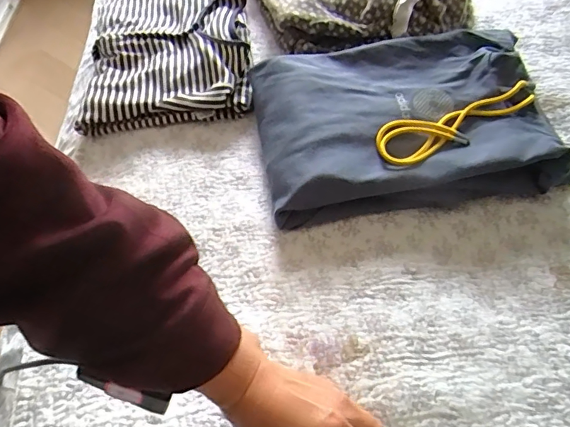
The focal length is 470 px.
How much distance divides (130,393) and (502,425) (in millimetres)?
294

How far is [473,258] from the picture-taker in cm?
46.8

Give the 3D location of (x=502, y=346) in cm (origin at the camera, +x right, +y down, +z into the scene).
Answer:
(19.4, 11.9, 41.5)

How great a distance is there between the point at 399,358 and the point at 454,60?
0.369 meters

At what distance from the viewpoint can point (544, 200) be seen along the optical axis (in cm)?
49.5

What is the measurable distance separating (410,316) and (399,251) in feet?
0.228

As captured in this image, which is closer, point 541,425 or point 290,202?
point 541,425

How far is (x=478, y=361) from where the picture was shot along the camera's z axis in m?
0.409

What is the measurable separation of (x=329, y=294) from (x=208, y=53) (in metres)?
0.346

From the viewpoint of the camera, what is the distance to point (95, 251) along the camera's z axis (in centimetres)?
26.4

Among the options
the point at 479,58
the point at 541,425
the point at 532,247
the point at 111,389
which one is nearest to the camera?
the point at 111,389

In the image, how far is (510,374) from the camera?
40.2cm

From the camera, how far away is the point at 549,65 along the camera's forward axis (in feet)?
2.022

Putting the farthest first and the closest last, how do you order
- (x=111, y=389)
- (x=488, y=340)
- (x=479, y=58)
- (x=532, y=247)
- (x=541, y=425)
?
(x=479, y=58)
(x=532, y=247)
(x=488, y=340)
(x=541, y=425)
(x=111, y=389)

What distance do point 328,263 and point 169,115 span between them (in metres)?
0.280

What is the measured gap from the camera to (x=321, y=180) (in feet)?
1.544

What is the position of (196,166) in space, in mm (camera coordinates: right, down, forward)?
(-102, -54, 549)

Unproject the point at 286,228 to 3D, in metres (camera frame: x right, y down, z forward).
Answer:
(0.002, 0.016, 0.495)

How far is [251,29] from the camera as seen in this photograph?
27.12 inches

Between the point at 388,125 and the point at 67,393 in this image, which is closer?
the point at 67,393

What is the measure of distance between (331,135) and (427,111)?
117mm

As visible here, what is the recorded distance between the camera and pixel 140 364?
0.299 meters

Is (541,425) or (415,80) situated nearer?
(541,425)
